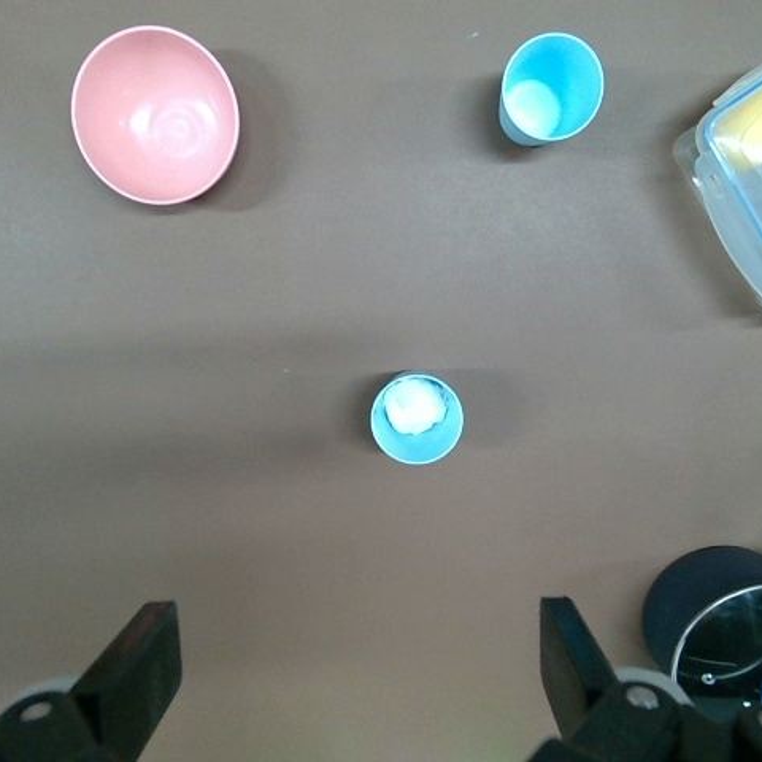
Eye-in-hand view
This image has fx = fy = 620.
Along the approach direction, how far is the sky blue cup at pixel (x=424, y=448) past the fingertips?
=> 14.8 in
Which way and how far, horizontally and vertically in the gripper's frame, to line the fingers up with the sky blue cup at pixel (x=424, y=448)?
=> 1.3 in to the right, 1.6 in down
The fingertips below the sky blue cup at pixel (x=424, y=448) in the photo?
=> yes
